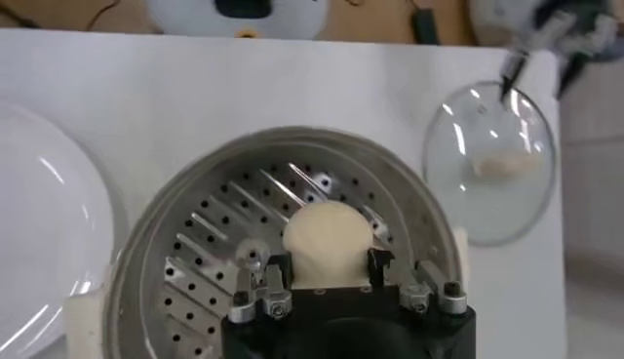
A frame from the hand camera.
[request] Now find how far pixel (226, 44) is from pixel (178, 77).
1: 5.4 cm 2: 12.0 cm 3: 8.0 cm 4: 3.6 cm
[reply] 3
[request] Now find how far pixel (561, 140) is from pixel (72, 67).
1: 46.1 cm 2: 71.1 cm 3: 29.8 cm 4: 109.9 cm
[reply] 4
[request] Now find how far pixel (95, 187) is from pixel (159, 297).
1: 18.3 cm 2: 32.1 cm
[reply] 1
[request] Please report how much more distance separates the camera from pixel (159, 297) than from pixel (133, 245).
1: 6.9 cm 2: 3.5 cm
[reply] 1
[request] Pixel (178, 77) and pixel (561, 140): which is further from the camera?
1: pixel (178, 77) 2: pixel (561, 140)
[reply] 2
